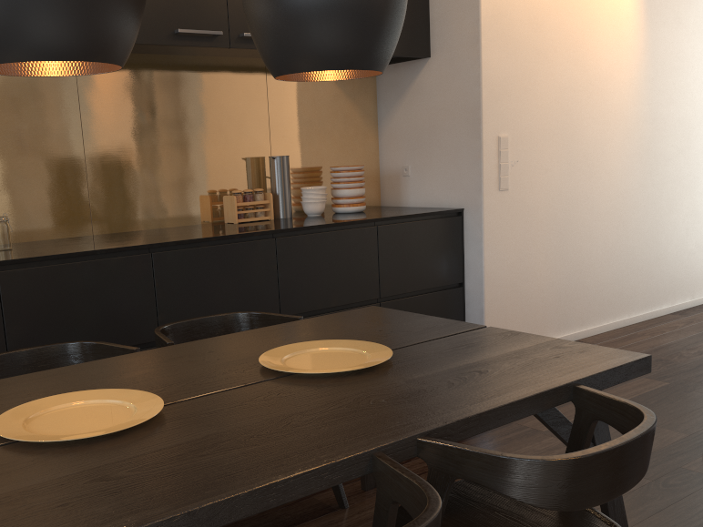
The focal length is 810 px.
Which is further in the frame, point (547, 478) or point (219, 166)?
point (219, 166)

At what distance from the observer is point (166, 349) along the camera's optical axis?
92.5 inches

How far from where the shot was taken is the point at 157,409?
1720 millimetres

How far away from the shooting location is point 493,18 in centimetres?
438

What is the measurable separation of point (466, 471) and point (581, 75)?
390 centimetres

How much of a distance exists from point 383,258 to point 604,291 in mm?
1795

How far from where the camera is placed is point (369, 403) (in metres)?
1.74

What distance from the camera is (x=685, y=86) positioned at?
562cm

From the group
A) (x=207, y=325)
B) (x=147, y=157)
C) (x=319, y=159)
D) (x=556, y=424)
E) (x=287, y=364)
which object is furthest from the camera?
(x=319, y=159)

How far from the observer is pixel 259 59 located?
446cm

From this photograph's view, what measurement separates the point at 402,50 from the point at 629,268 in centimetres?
217

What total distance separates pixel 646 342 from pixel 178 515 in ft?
14.0

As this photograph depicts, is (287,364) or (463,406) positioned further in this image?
(287,364)

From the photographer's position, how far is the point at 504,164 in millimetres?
4515

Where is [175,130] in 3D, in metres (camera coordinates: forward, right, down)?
(4.18, -0.91, -0.68)

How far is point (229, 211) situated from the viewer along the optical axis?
4.26m

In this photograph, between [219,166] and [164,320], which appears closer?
[164,320]

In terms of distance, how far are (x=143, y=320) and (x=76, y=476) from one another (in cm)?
203

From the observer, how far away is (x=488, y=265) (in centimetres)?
451

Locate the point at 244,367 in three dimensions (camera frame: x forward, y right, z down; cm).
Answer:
(210, -28, 27)

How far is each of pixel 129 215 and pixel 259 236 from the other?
767mm

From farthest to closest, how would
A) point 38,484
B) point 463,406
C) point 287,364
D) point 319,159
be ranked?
1. point 319,159
2. point 287,364
3. point 463,406
4. point 38,484

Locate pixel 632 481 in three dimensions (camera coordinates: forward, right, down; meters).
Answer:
(1.54, 0.54, 0.42)
